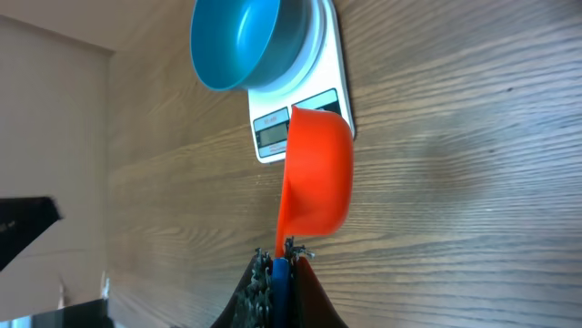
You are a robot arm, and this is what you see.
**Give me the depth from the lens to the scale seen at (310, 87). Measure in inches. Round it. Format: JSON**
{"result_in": 14}

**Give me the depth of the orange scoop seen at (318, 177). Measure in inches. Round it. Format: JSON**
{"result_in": 4}

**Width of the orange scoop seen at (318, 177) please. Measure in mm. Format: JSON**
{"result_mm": 27}

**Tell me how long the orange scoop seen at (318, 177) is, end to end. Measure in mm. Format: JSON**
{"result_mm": 49}

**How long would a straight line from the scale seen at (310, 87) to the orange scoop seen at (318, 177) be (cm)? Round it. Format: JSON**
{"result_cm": 26}

